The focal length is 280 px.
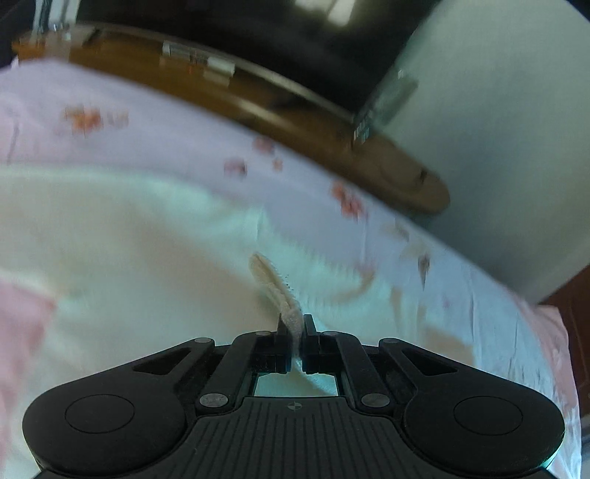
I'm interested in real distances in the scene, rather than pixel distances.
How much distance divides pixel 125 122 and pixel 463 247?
1413mm

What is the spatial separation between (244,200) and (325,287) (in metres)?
0.13

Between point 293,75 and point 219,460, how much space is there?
839mm

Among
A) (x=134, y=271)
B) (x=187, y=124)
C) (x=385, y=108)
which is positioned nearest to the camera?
(x=134, y=271)

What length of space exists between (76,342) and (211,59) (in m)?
0.85

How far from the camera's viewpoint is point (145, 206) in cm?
22.4

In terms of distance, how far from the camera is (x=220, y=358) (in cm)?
8.7

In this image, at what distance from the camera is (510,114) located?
2.380 feet

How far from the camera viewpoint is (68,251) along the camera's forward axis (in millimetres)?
163

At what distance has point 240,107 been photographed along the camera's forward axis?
62.8cm

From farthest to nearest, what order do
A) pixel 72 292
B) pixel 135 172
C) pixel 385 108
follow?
pixel 385 108 > pixel 135 172 > pixel 72 292

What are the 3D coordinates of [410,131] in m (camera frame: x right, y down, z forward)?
(0.450, -0.467, 0.916)

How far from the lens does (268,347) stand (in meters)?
0.10

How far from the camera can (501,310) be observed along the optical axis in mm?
448

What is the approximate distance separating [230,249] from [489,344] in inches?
17.20

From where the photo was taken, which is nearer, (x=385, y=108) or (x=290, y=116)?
(x=290, y=116)

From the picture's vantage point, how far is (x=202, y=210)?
0.25 m

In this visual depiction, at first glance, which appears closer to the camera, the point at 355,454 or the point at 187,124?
the point at 355,454

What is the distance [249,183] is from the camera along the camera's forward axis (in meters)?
0.32

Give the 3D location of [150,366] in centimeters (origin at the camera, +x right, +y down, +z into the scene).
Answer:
(-4.6, 3.6, 7.4)

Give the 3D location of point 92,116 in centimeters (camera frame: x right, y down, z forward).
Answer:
(-26.4, -17.8, 25.4)

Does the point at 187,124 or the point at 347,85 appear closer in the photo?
the point at 187,124

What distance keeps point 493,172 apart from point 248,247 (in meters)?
1.16
